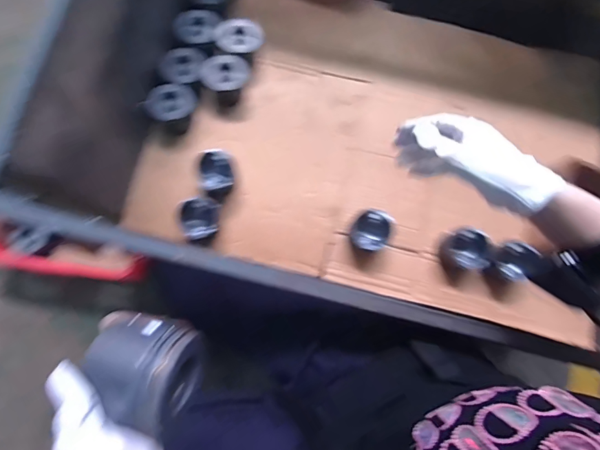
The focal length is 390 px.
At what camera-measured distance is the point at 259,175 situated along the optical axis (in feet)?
2.930

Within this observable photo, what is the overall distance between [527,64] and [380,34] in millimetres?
361

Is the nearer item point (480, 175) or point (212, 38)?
point (480, 175)

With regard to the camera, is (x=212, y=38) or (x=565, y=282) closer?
(x=565, y=282)

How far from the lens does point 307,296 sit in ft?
1.518

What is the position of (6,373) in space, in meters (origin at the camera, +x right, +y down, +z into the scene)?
(-0.821, 0.414, 1.054)

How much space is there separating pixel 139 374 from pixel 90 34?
537mm

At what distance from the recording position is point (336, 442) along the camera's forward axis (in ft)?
1.439

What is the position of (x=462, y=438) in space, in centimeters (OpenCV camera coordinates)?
(11.2, 14.8, 27.7)

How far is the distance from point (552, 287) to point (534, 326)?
476 mm

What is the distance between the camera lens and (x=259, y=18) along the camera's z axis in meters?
0.977

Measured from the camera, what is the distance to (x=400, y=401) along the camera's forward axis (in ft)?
1.448

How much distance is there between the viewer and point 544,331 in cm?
78.6

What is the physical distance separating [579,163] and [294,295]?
70.9cm

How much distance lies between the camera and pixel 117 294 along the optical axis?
3.471 ft

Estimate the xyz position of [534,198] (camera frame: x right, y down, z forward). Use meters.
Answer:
(0.214, -0.024, 0.366)

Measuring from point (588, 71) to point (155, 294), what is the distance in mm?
1203

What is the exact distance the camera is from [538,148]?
856 mm

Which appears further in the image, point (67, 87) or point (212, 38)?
point (212, 38)

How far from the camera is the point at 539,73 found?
97.2cm

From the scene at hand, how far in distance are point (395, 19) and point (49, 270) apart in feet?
3.593

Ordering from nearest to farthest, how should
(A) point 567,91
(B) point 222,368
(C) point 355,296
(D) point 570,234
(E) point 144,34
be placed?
(D) point 570,234
(C) point 355,296
(E) point 144,34
(A) point 567,91
(B) point 222,368

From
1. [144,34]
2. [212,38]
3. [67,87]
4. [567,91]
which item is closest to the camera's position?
[67,87]
